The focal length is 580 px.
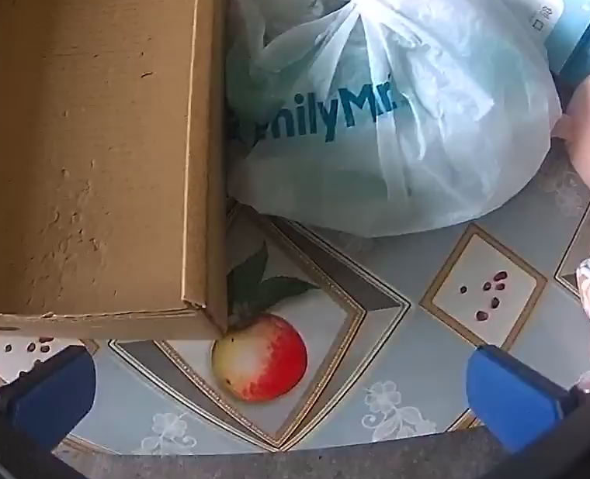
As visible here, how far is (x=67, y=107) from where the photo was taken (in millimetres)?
374

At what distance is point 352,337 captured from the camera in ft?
1.150

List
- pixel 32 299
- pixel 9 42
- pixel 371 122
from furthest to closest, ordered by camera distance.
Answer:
pixel 9 42 → pixel 32 299 → pixel 371 122

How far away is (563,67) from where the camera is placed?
1.226 ft

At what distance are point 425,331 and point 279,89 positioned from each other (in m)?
0.171

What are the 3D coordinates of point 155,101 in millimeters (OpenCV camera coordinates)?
(-94, -93, 377)

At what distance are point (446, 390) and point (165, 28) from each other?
313mm

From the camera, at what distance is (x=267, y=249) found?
36.2cm

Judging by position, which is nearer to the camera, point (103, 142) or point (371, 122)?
point (371, 122)

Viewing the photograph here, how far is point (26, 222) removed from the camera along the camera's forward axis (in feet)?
1.155

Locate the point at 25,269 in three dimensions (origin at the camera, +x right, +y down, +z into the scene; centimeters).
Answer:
(-17.3, 2.0, 34.5)

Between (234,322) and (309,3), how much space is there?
0.195m

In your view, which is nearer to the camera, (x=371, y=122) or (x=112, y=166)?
(x=371, y=122)

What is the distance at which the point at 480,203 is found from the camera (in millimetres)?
320

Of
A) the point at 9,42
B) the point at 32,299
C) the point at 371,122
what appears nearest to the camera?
the point at 371,122

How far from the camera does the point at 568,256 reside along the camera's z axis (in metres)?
0.369

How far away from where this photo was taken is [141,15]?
396 mm

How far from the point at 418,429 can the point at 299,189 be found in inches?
6.45

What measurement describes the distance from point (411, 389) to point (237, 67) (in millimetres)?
218

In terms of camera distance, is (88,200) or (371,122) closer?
(371,122)

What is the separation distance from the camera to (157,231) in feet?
1.161

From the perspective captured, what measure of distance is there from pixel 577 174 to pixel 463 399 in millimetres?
171

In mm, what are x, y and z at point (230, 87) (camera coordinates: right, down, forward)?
(-36, -85, 316)
